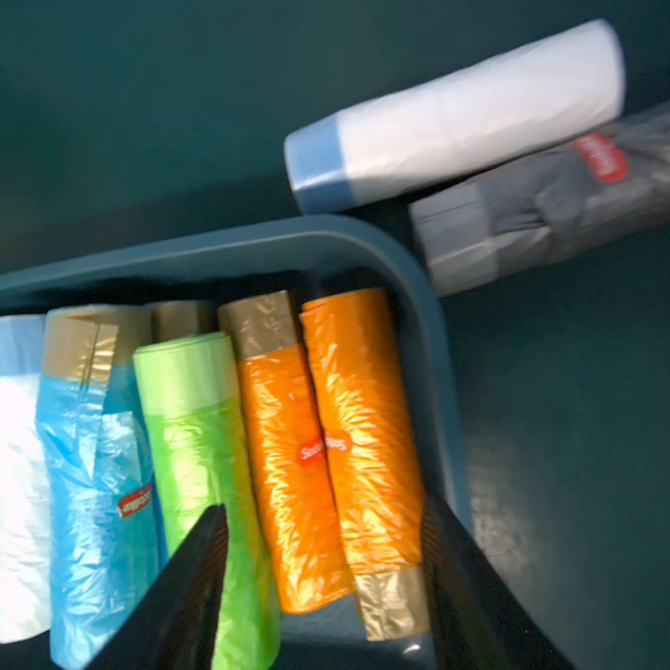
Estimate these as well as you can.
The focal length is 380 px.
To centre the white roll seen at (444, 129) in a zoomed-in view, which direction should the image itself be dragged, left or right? Left
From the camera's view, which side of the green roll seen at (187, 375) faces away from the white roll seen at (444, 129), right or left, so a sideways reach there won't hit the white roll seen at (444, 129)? Left
